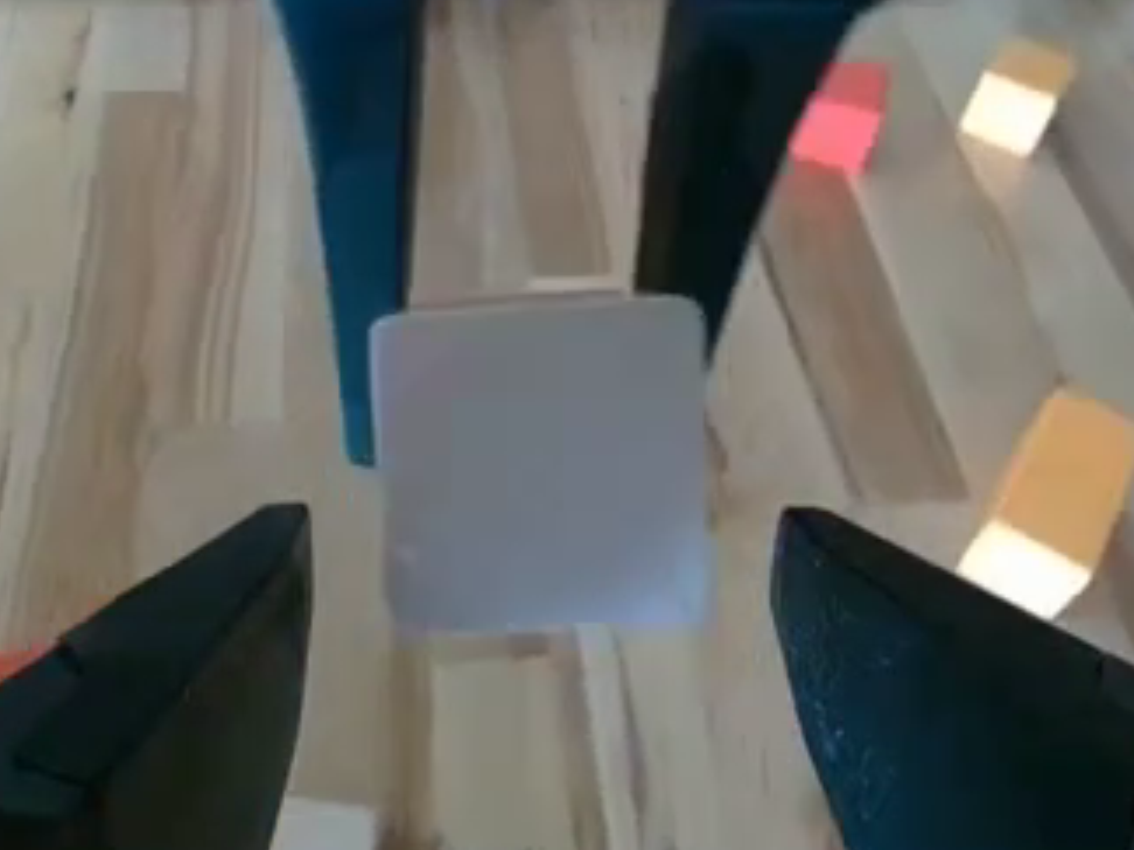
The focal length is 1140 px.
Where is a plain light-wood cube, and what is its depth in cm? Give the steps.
Location: (1030, 75)
Endpoints: (993, 145), (1042, 48)
Apparent size = sqrt((1042 - 993)^2 + (145 - 48)^2) = 109 px
Actual size ≈ 4.2 cm
Distance = focal length * actual size / apparent size = 1140 * 4.2 / 109 = 43.9 cm
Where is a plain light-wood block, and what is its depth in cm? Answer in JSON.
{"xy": [1062, 494], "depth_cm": 33.0}
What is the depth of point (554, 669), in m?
0.33
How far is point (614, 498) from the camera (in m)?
0.10
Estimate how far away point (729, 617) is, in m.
0.34
